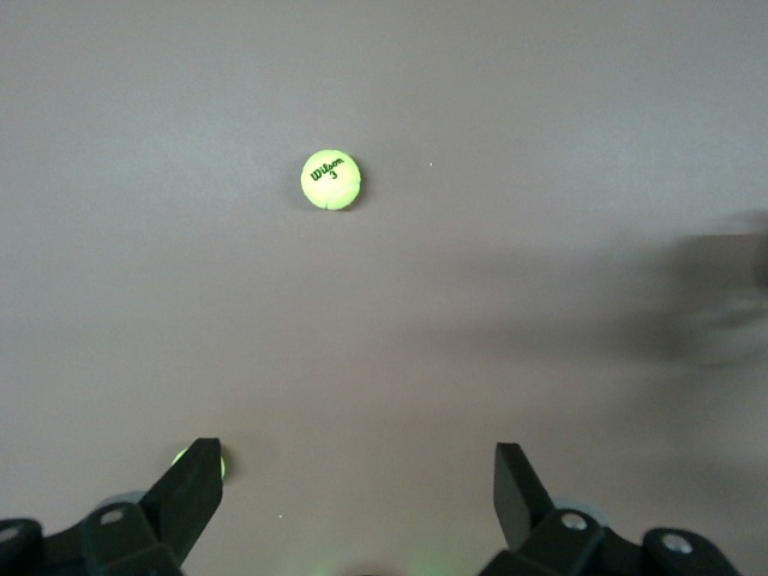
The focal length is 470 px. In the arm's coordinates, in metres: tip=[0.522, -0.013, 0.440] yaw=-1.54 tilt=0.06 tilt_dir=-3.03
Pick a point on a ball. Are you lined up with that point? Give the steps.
Ball: at (331, 173)
Going straight down, the gripper lands at: (378, 290)
Gap right in the picture ≈ -0.047 m
Gap up in the picture ≈ 0.142 m
Picture right, in the arm's axes = (cos(yaw), sin(yaw)) = (cos(-1.54), sin(-1.54)) = (0.031, -1.000)
Picture up, in the arm's axes = (-sin(yaw), cos(yaw)) = (1.000, 0.031)
Move = gap right × picture right + gap up × picture up = -0.047 × (0.031, -1.000) + 0.142 × (1.000, 0.031) = (0.141, 0.051) m
Target = tip + move = (0.522, -0.013) + (0.141, 0.051) = (0.663, 0.038) m
Distance to move = √(0.141² + 0.051²) = 0.150 m
Lined up (within 0.02 m)? 0.150 ≥ 0.02, so no
